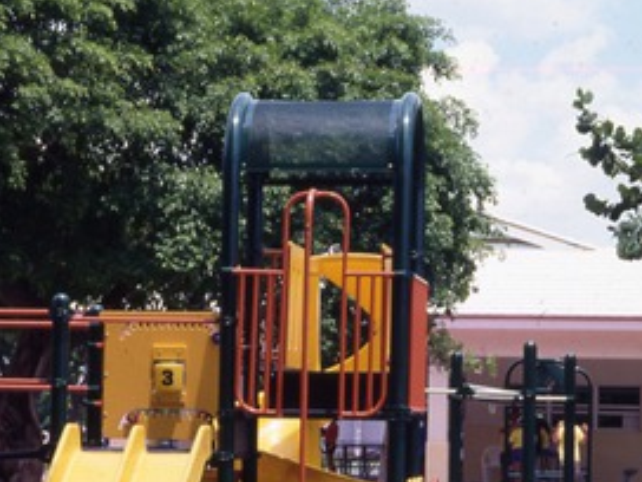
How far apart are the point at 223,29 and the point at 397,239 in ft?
32.7

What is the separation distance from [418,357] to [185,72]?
8410mm

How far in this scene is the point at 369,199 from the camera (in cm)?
2523

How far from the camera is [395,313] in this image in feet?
50.6

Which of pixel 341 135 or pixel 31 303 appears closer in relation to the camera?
pixel 341 135

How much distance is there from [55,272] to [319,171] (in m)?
8.67

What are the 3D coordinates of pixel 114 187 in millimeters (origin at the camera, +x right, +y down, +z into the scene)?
(-2348, -607, 23490)

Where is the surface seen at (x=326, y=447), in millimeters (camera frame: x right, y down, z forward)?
(73, 2472, 24747)

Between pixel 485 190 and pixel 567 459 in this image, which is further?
pixel 485 190

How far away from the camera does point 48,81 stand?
72.2 feet

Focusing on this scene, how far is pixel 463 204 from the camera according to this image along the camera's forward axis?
26837mm

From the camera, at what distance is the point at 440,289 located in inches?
1082

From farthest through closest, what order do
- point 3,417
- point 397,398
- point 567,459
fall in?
1. point 3,417
2. point 567,459
3. point 397,398

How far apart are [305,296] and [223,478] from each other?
1.53m

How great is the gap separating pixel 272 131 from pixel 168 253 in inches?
286

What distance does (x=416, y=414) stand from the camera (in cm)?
1590

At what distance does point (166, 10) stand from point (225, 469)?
975 cm

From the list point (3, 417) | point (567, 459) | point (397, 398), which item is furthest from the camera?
point (3, 417)

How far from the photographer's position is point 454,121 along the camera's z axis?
91.3 feet

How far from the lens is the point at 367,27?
2690cm

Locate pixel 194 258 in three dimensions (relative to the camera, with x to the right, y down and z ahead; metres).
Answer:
(-1.41, 0.20, 23.16)

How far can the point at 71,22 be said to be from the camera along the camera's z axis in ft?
75.1

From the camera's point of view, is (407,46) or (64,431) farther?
(407,46)
